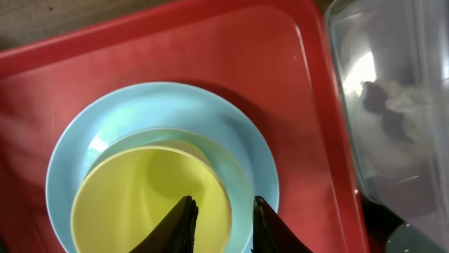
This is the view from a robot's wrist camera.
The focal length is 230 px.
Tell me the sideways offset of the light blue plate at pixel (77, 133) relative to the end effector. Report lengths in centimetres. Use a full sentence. With respect to the gripper tips, the lateral displacement of the light blue plate at pixel (77, 133) is 12.1 cm to the left.
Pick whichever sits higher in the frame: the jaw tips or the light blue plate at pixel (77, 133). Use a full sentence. The light blue plate at pixel (77, 133) is higher in the frame.
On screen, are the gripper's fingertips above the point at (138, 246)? Yes.
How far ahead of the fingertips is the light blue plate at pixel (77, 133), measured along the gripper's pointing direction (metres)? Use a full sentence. Depth-wise, along the approach, the light blue plate at pixel (77, 133) lies in front of the fingers by 0.093 m.
